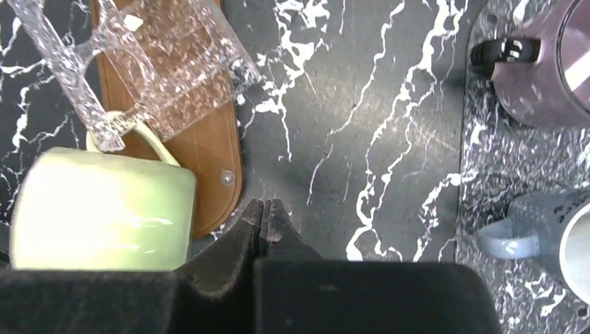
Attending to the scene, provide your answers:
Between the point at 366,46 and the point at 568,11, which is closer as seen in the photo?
the point at 568,11

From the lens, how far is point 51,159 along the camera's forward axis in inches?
8.10

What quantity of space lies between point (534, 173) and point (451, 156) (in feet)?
0.218

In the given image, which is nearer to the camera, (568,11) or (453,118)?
(568,11)

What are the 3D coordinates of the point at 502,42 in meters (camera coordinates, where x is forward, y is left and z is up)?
(0.228, -0.123, 0.074)

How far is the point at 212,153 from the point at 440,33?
0.663 feet

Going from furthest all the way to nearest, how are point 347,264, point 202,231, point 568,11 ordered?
point 202,231 → point 568,11 → point 347,264

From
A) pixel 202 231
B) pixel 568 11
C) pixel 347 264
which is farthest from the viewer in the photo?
pixel 202 231

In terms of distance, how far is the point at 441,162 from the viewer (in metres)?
0.311

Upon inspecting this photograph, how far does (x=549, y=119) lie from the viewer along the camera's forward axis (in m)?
0.252

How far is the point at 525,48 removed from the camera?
223 millimetres

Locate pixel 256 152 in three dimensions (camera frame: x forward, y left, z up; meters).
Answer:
(0.315, 0.032, 0.012)

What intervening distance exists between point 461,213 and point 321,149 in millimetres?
124

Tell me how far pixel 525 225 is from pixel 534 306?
100mm

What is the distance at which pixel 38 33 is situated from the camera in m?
0.212

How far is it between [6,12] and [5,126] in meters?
0.097

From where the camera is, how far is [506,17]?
29.9cm

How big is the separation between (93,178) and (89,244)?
35 millimetres

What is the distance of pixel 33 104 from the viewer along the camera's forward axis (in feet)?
1.045

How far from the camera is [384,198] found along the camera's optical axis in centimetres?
31.4

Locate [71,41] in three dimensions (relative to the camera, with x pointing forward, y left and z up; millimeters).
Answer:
(314, 189, 106)

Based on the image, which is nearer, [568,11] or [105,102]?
[568,11]

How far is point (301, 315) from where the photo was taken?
31mm
